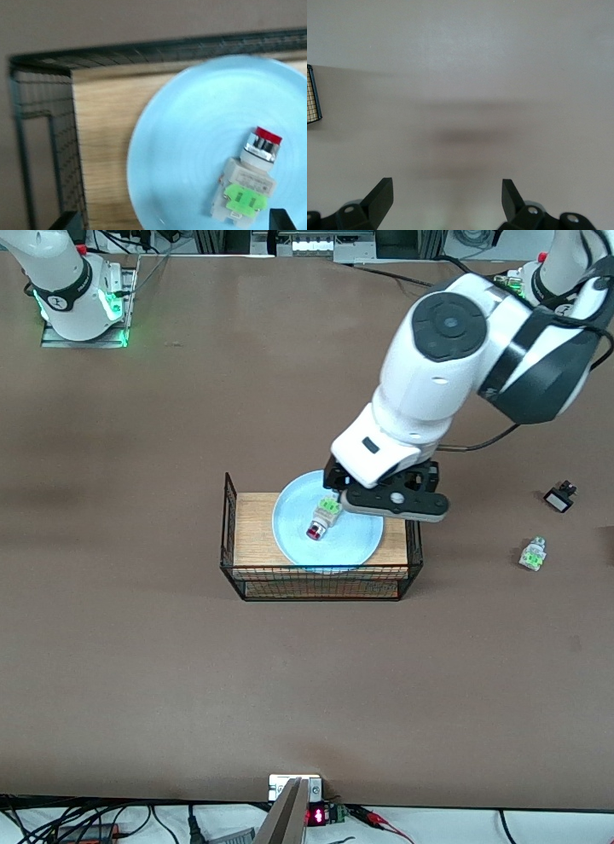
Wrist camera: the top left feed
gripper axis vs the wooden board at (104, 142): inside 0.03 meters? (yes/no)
no
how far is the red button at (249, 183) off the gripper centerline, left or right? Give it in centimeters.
5.0 centimeters right
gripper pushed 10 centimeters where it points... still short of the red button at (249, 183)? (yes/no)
no
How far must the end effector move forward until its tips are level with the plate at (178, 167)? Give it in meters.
0.107 meters
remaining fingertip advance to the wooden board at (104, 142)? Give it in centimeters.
10.4 centimeters
